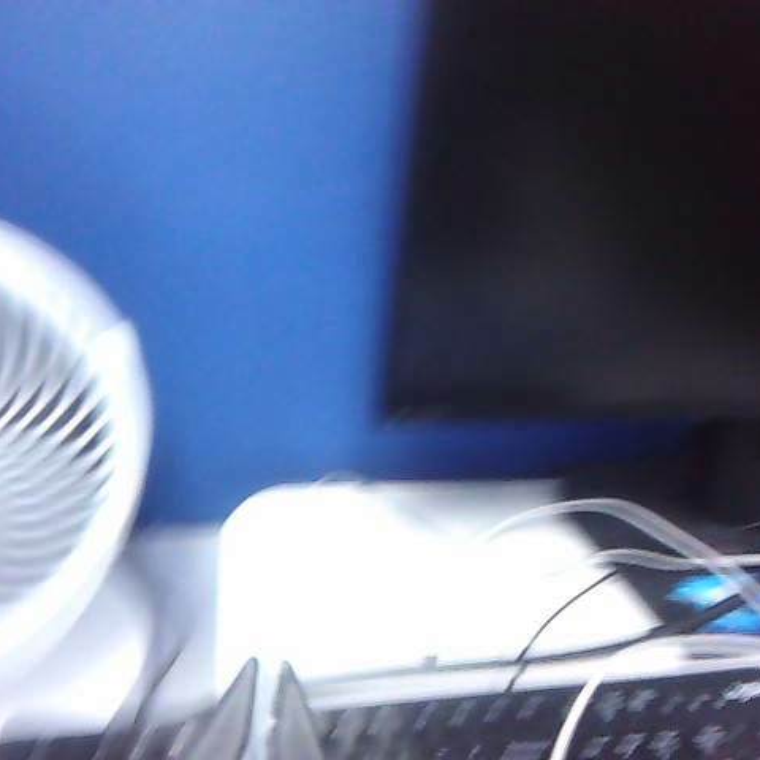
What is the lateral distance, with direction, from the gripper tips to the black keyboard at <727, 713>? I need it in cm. 22.3 centimetres to the right.
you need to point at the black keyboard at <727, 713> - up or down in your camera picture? Down.
